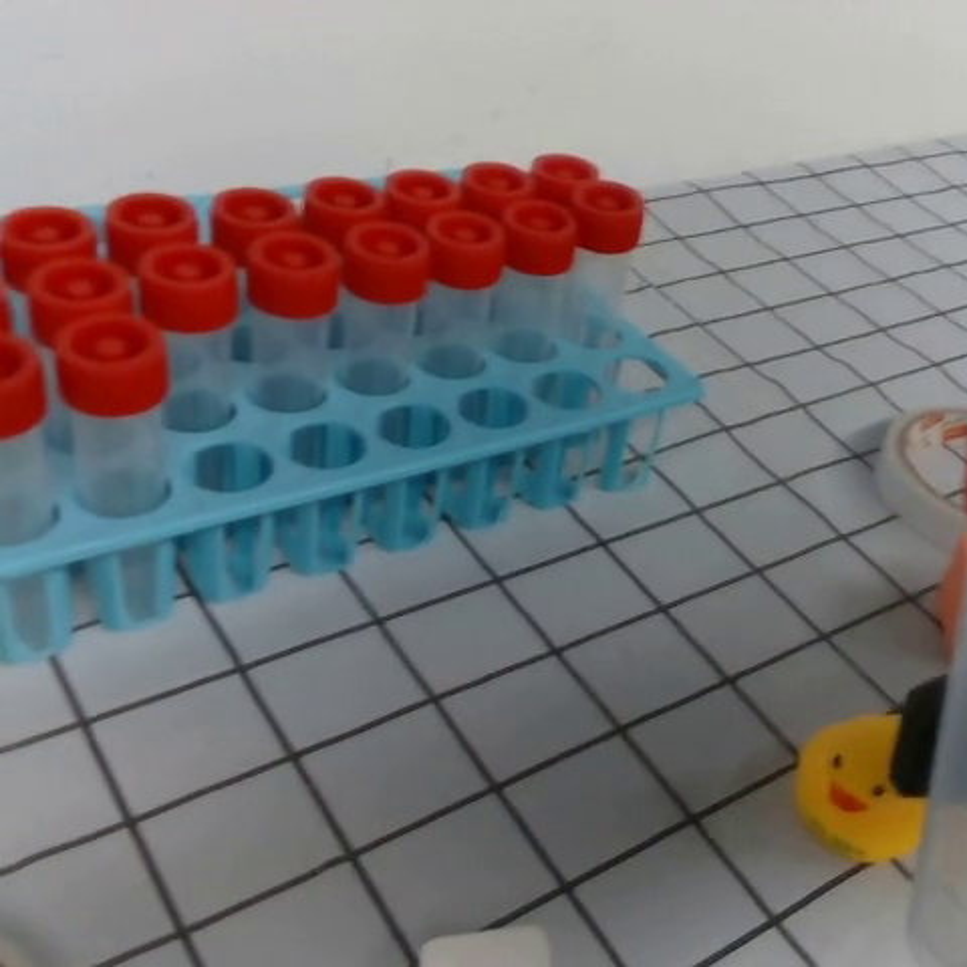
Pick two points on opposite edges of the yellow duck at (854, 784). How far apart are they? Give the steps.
Real size ≈ 4.5 cm
Edges: (837, 724), (877, 863)
Size in pixels = √((877 − 837)² + (863 − 724)²) = 145 px
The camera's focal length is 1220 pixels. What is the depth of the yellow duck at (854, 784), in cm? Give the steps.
Depth = focal length × real size / size in pixels = 1220 × 4.5 / 145 = 37.9 cm
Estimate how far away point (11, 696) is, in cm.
39.2
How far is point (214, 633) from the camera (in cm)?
42.6
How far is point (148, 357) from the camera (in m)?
0.35
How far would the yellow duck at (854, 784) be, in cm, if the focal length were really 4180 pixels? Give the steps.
Depth = focal length × real size / size in pixels = 4180 × 4.5 / 145 = 129.7 cm
